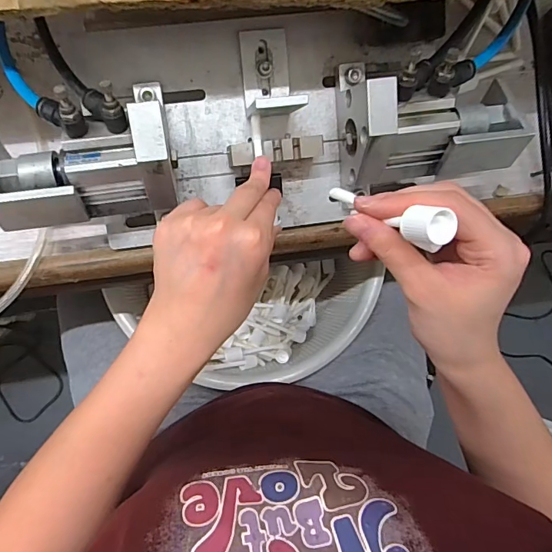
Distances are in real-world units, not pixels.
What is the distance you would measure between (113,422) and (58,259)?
6.34 inches

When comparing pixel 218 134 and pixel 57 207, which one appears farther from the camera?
pixel 218 134

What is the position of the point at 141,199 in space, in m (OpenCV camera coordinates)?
(-0.098, -0.055, 0.318)

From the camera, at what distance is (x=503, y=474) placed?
30.7 centimetres

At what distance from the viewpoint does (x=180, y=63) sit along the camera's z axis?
340 mm

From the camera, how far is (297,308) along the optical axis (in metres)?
0.638

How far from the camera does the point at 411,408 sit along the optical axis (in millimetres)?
530

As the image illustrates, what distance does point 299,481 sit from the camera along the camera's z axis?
0.816 ft

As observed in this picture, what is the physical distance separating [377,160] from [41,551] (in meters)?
0.345

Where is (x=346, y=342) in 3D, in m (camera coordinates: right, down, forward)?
(0.089, 0.086, 0.573)

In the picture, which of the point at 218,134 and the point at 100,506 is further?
the point at 218,134

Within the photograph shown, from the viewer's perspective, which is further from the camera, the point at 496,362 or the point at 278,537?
the point at 496,362

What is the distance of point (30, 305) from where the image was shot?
0.982 m

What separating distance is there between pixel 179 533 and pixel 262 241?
16.2cm

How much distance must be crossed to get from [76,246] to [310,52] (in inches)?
9.72

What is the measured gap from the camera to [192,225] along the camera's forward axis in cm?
26.0

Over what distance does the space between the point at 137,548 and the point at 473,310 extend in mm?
211

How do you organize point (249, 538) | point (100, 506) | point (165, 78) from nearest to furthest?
point (249, 538), point (100, 506), point (165, 78)

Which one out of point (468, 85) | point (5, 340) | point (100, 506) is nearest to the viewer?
point (100, 506)

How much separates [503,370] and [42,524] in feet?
0.992

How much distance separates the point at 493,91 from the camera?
36.1cm

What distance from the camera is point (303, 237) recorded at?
39.0cm

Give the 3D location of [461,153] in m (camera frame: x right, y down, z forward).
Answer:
(0.134, -0.089, 0.334)
